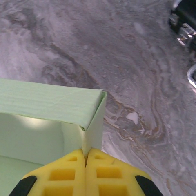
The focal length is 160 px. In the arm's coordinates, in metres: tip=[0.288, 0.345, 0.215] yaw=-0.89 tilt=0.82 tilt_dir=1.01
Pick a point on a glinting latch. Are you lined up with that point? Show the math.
Glinting latch: at (181, 30)
Going straight down, the gripper lands at: (123, 152)
Gap right in the image ≈ 0.112 m
Gap up in the image ≈ 0.182 m
Image right, in the arm's axes = (cos(yaw), sin(yaw)) = (cos(-0.89), sin(-0.89)) = (0.629, -0.777)
Image up, in the arm's axes = (-sin(yaw), cos(yaw)) = (0.777, 0.629)
Move = gap right × image right + gap up × image up = 0.112 × (0.629, -0.777) + 0.182 × (0.777, 0.629) = (0.212, 0.027) m
New position = tip + move = (0.288, 0.345) + (0.212, 0.027) = (0.500, 0.372) m
Length of the move = √(0.212² + 0.027²) = 0.214 m
Lined up (within 0.02 m)? 0.214 ≥ 0.02, so no
